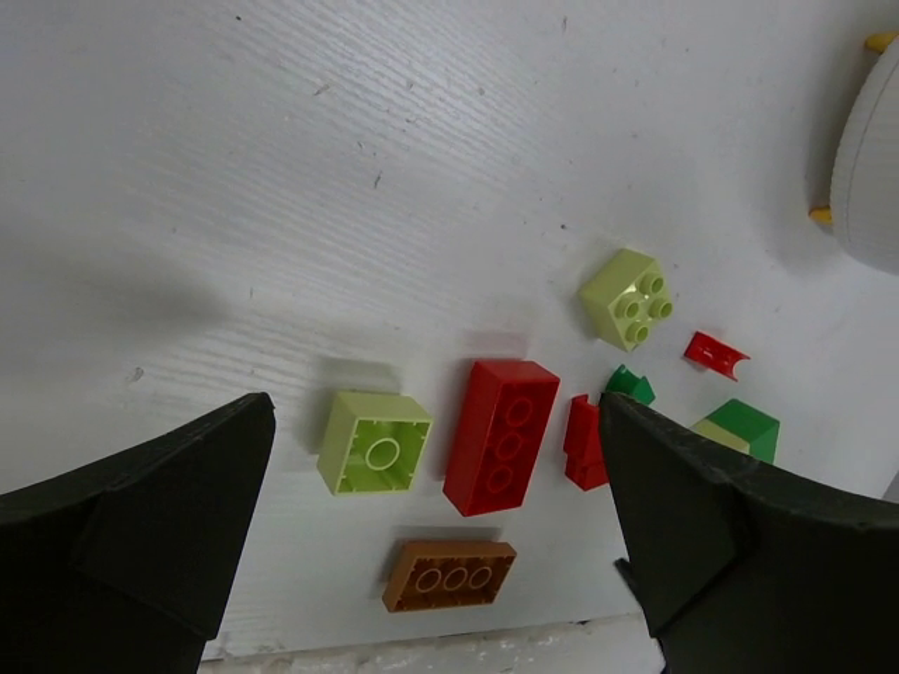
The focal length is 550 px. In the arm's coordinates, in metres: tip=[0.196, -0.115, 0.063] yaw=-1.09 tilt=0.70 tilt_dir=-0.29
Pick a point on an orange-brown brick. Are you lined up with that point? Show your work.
Orange-brown brick: at (438, 575)
Spot straight below the gripper: (353, 334)
Error right in the picture ~ 0.029 m
Error up in the picture ~ -0.124 m
Picture right, in the arm's axes = (cos(yaw), sin(yaw)) = (cos(-1.09), sin(-1.09)) = (0.462, -0.887)
Picture up, in the arm's axes = (-sin(yaw), cos(yaw)) = (0.887, 0.462)
Move = error right * picture right + error up * picture up = 0.029 * (0.462, -0.887) + (-0.124) * (0.887, 0.462) = (-0.097, -0.083) m
Goal = tip + move = (0.196, -0.115) + (-0.097, -0.083) = (0.099, -0.198) m
Distance to move = sqrt((-0.097)**2 + (-0.083)**2) = 0.128 m
Lined up (within 0.02 m)? 0.128 >= 0.02, so no
